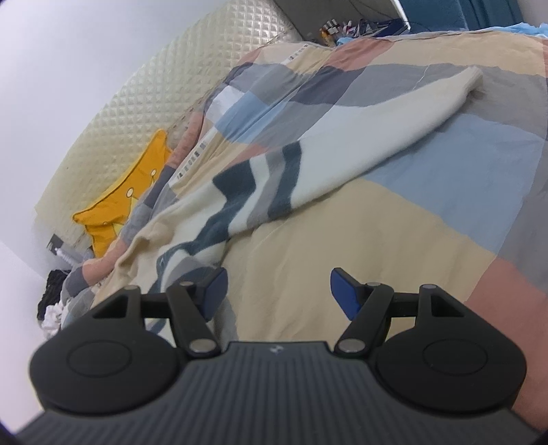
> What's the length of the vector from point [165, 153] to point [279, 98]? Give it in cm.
About 59.5 cm apart.
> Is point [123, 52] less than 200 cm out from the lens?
Yes.
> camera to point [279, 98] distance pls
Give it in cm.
73.3 cm.
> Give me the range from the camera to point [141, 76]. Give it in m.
Around 0.998 m.
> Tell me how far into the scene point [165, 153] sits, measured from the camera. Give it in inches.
Around 40.4 in.
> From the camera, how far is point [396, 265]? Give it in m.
Somewhere near 0.208 m.
